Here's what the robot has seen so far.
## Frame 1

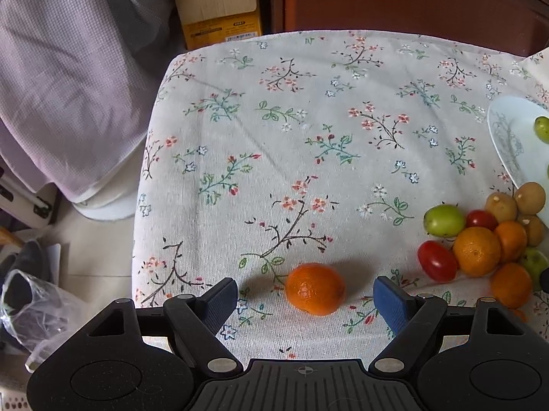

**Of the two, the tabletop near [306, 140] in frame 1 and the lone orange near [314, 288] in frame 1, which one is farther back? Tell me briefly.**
The tabletop.

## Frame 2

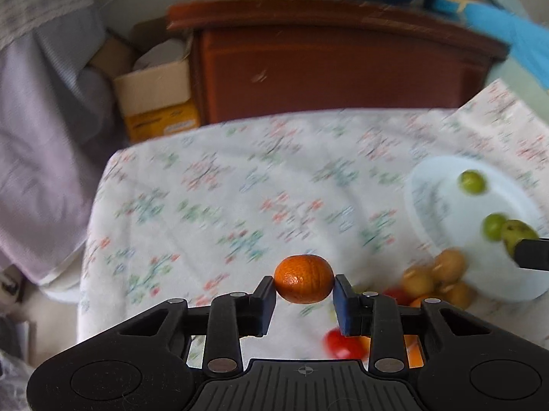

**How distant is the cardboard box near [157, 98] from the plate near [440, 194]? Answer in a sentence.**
That's roughly 43.1 centimeters.

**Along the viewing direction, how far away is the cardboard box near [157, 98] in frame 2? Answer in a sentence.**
The depth is 38.6 centimeters.

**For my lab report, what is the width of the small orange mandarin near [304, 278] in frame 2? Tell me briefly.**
3.1 centimeters, roughly.

